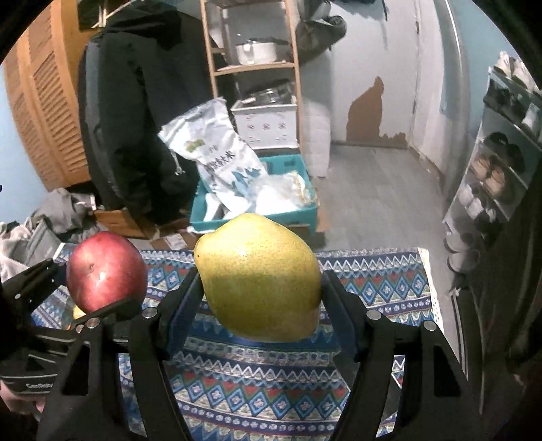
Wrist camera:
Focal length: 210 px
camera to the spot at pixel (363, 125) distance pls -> 53.8 inches
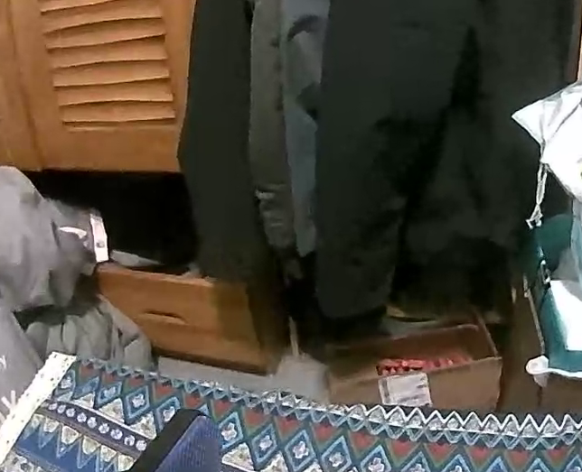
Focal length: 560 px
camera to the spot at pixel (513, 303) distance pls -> 30.5 inches
